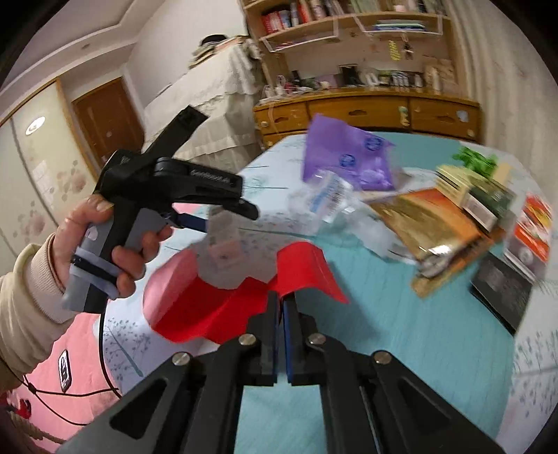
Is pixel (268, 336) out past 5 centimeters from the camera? yes
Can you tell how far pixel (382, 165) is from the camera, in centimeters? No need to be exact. approx. 26 centimeters
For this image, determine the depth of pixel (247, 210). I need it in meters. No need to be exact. approx. 0.23 meters
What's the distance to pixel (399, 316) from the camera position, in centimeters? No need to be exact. approx. 14 centimeters
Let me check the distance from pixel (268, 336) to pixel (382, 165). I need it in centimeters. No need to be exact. approx. 27 centimeters
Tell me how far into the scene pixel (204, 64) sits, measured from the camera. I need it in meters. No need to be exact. approx. 1.05 meters
